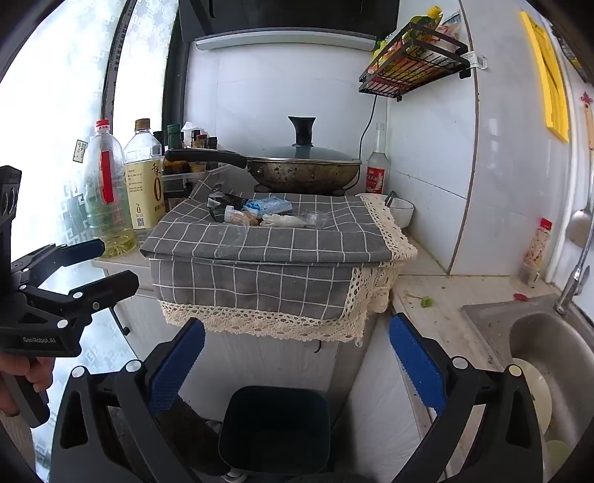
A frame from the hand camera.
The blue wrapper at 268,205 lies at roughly 39.3 cm from the camera.
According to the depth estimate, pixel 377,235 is 31.2 cm from the camera.
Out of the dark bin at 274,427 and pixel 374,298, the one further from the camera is the dark bin at 274,427.
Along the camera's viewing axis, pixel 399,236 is 31.5 cm out.
